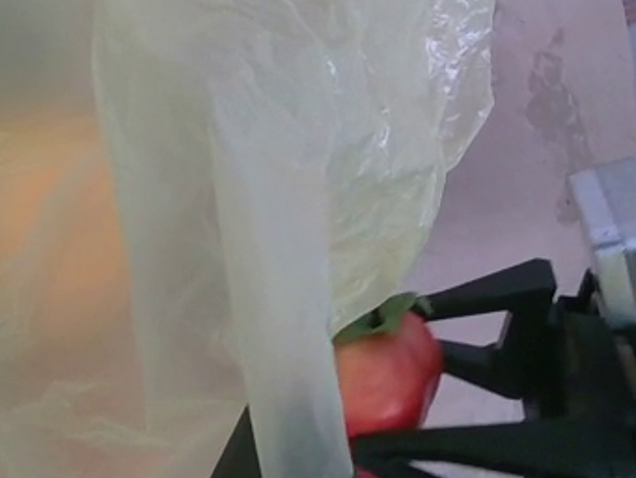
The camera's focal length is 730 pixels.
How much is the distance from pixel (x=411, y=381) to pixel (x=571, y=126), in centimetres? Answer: Estimated: 43.2 cm.
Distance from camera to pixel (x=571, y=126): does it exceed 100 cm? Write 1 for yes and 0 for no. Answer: 0
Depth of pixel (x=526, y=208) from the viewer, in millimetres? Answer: Pixel (x=526, y=208) sits about 560 mm away.
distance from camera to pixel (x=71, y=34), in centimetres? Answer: Looks like 26.7 cm.
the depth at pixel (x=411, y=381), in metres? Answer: I'd say 0.262 m.
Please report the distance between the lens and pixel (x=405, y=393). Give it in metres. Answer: It's about 0.260 m away.
